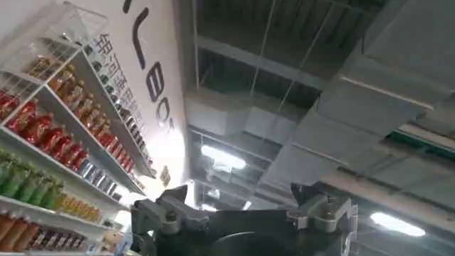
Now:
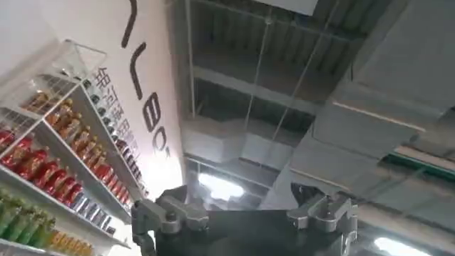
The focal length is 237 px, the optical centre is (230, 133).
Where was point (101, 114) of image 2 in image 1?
[104, 82]
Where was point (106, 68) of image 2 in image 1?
[108, 34]
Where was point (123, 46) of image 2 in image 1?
[125, 11]
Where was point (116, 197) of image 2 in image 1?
[121, 165]
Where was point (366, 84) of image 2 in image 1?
[377, 58]
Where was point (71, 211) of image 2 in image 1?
[78, 176]
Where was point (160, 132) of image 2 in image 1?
[163, 103]
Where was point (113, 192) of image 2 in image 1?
[117, 160]
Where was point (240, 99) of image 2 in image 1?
[245, 72]
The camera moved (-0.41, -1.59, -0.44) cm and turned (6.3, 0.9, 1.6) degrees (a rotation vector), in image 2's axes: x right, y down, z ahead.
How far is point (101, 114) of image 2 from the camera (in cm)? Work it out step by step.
Same point in image 1: (104, 82)
Lens distortion: small
Corrected for the turn = (104, 82) rotated by (-6.3, -0.9, -1.6) degrees = (100, 112)
Disparity in y = 112 - 114 = -2 px, too small to triangulate
Depth ≈ 183.7 cm
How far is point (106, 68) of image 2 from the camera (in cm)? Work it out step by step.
Same point in image 1: (108, 34)
Lens distortion: small
Corrected for the turn = (108, 34) rotated by (-6.3, -0.9, -1.6) degrees = (106, 66)
Disparity in y = 66 - 68 = -2 px, too small to triangulate
Depth ≈ 215.3 cm
